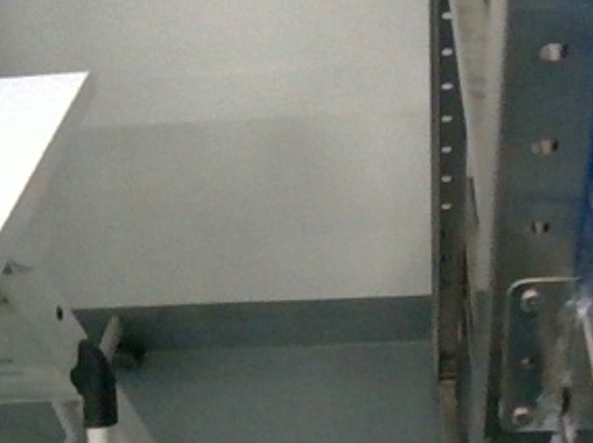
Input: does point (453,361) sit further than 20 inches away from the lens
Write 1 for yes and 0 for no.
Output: 1
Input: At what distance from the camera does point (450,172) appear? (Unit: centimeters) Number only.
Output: 110.8
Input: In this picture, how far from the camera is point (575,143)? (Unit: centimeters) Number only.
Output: 41.6
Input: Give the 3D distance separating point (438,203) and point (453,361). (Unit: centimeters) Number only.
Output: 30.0
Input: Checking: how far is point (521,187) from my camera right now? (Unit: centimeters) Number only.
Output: 43.2
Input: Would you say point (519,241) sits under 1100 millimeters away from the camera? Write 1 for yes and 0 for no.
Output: 1
